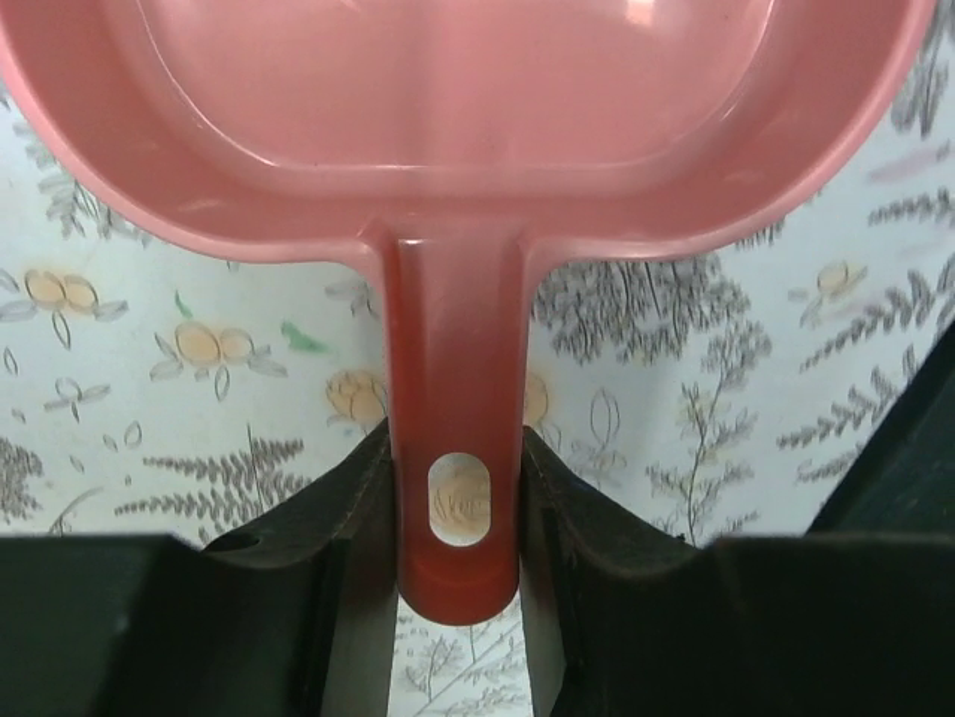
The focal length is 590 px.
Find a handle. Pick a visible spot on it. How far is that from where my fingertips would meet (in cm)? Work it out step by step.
Where the fingertips would meet: at (460, 434), depth ~ 14.9 cm
Handle: at (455, 283), depth ~ 11.0 cm
Forward = object depth - fingertip depth = 11.0 - 14.9 = -3.9 cm
Right of the fingertips ~ 0.0 cm
Down from the fingertips ~ -3.3 cm
Total distance = sqrt(forward**2 + right**2 + down**2) = sqrt((-3.9)**2 + 0.0**2 + (-3.3)**2) = 5.1 cm
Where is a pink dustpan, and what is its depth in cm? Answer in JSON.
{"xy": [449, 148], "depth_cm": 12.3}
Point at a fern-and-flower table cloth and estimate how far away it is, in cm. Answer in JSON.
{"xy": [181, 387], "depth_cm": 15.9}
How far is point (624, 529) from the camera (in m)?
0.081
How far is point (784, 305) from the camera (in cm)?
14.8
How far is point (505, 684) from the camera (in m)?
0.260
